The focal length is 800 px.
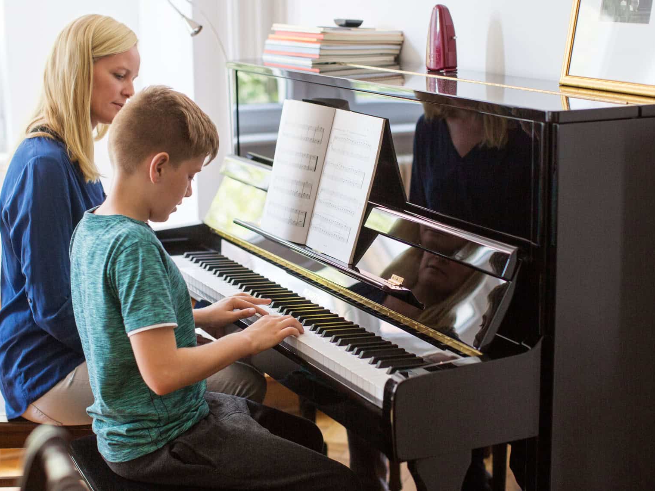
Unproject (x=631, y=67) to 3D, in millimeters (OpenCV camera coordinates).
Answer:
(569, -332, 1498)

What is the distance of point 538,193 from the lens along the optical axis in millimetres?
1361

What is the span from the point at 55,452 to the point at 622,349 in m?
1.07

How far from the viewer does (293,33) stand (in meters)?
2.17

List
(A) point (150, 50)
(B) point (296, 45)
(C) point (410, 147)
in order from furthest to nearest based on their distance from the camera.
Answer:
(A) point (150, 50) → (B) point (296, 45) → (C) point (410, 147)

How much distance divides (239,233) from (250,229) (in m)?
0.07

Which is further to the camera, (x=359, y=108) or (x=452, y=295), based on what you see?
(x=359, y=108)

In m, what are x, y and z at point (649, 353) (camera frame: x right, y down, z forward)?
(0.59, 0.20, 1.46)

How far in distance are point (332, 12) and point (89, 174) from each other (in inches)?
45.8

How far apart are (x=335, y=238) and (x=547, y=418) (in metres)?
0.61

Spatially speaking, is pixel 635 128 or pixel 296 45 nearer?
pixel 635 128

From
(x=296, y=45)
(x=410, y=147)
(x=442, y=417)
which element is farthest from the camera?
(x=296, y=45)

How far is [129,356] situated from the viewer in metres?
1.36

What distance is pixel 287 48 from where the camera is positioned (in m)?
2.19

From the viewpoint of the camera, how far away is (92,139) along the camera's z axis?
74.0 inches

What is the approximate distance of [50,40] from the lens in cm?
377

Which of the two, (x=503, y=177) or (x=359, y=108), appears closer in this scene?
(x=503, y=177)

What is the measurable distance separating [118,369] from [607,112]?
93cm

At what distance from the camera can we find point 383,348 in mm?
1510

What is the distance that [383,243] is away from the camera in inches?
65.5

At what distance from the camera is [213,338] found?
7.71 feet

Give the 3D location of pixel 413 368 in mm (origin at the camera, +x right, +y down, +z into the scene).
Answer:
(150, 215, 1401)

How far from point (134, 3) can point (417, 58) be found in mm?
2226
